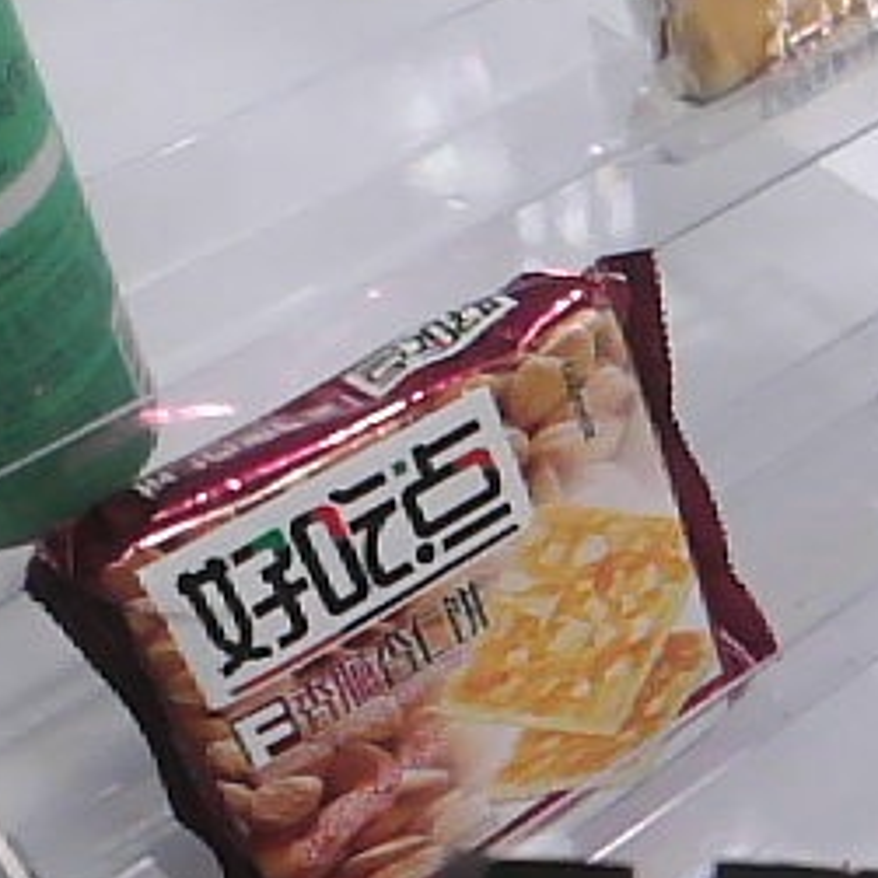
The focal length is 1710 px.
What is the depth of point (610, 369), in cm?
36.9
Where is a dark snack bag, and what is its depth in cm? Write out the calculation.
Position in the image: (418, 606)
Opposite edges: (159, 762), (692, 460)
Span in pixels = √((692 - 159)² + (762 - 460)²) = 613 px
True span ≈ 13.4 cm
Depth = focal length × true span / span in pixels = 1710 × 13.4 / 613 = 37.4 cm
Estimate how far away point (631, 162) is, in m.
0.399
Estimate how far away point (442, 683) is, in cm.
37.2
